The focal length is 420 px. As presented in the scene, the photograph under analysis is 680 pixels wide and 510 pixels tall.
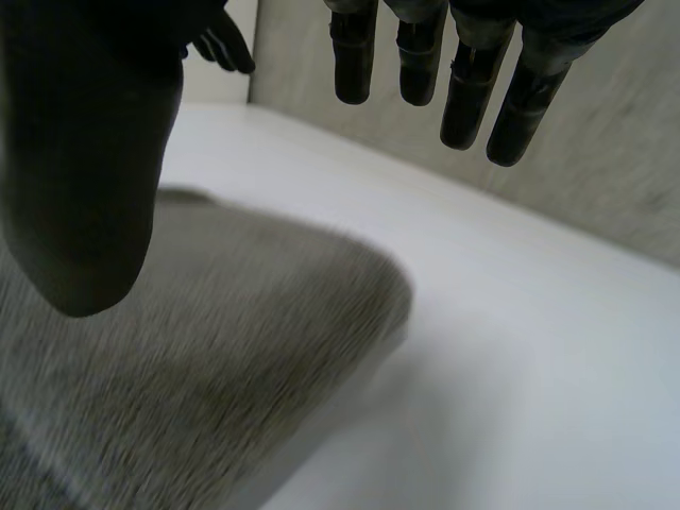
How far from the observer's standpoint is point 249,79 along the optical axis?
3.000 ft

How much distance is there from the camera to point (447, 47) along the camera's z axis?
648mm

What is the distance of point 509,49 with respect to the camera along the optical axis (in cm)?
59.1
